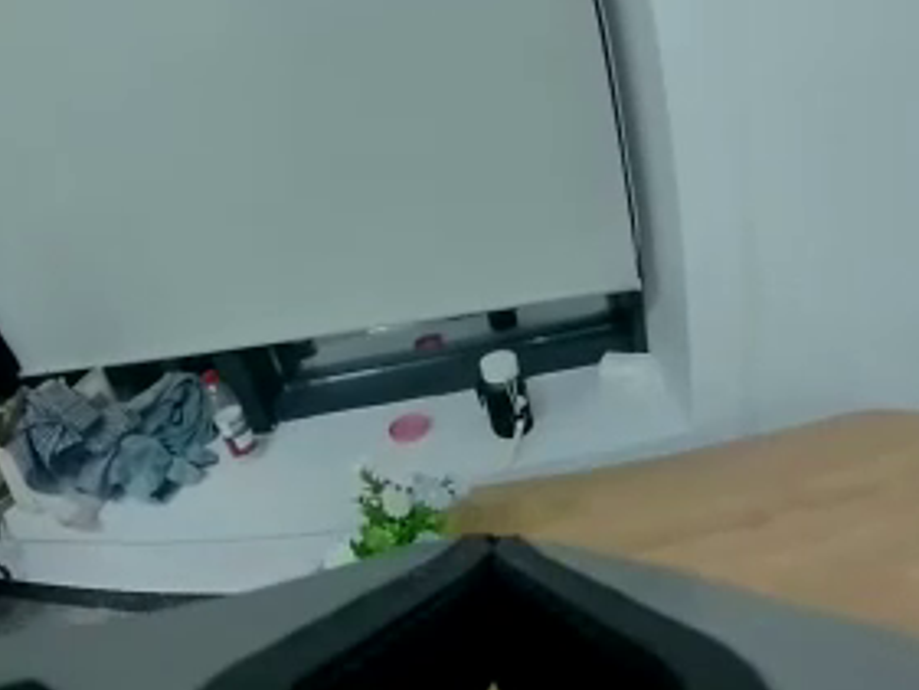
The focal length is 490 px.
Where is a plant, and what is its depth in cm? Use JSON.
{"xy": [403, 511], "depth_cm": 48.2}
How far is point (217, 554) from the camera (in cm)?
91.4
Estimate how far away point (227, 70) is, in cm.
78.2
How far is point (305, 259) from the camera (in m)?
0.896
